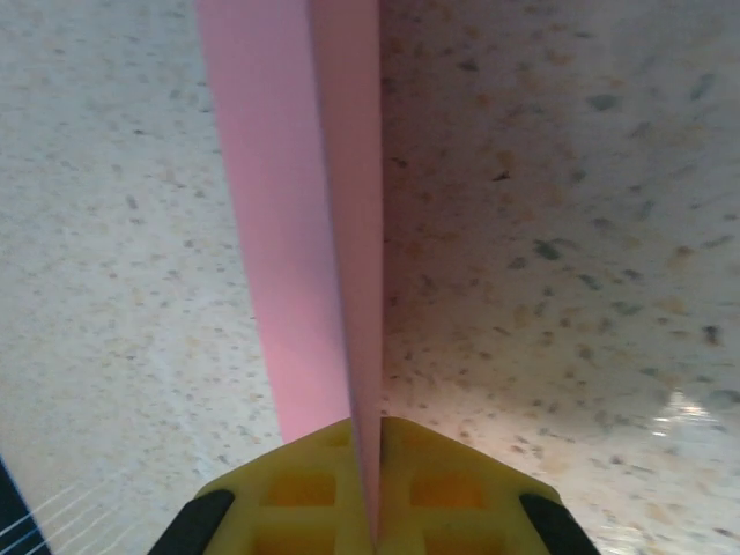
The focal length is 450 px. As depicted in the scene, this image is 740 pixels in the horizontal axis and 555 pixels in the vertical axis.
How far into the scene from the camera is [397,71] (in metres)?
0.088

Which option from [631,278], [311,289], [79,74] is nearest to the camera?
[631,278]

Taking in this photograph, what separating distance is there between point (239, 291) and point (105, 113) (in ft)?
0.243

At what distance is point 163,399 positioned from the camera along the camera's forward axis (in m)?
0.193

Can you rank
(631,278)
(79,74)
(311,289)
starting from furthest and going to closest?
(79,74) → (311,289) → (631,278)

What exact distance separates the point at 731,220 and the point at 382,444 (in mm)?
65

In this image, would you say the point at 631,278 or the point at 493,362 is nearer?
the point at 631,278

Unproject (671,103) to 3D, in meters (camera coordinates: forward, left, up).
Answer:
(0.067, -0.045, 0.026)

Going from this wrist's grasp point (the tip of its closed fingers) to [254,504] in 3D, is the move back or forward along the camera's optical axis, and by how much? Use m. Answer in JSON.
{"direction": "back", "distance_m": 0.033}

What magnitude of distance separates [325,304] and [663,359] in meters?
0.076

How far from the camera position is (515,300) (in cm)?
9.1

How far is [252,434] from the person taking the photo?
16.3 centimetres

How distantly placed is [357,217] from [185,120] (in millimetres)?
64

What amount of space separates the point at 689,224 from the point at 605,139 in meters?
0.019

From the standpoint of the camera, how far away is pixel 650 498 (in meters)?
0.089

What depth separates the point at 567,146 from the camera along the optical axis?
7.6 centimetres

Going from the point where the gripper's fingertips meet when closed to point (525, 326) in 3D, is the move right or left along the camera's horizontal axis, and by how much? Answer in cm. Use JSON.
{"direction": "right", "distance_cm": 3.0}

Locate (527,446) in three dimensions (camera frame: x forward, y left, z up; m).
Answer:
(0.101, -0.036, -0.038)

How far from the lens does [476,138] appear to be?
0.275 ft

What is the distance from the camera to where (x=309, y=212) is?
0.368 feet

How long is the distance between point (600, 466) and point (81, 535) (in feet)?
1.391

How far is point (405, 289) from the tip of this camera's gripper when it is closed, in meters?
0.034

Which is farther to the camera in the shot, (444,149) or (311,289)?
(311,289)

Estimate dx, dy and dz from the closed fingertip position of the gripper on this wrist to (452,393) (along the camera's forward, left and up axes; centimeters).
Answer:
(1.4, -1.8, 0.6)

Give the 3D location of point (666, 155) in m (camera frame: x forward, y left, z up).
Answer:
(0.069, -0.046, 0.019)

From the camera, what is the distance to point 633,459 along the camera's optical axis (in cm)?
8.8

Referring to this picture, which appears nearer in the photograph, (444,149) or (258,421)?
(444,149)
